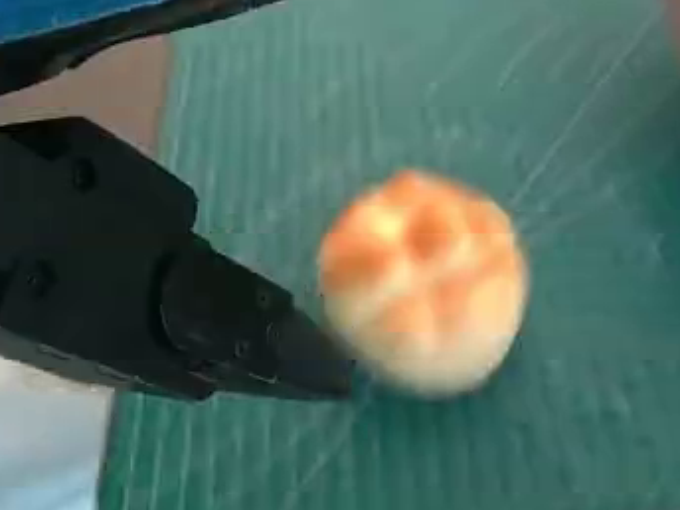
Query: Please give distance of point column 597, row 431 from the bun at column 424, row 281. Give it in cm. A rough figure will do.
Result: 9 centimeters.
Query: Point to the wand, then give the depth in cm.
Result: Wand not found.
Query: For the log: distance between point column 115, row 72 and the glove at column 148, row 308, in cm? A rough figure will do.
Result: Glove not visible.
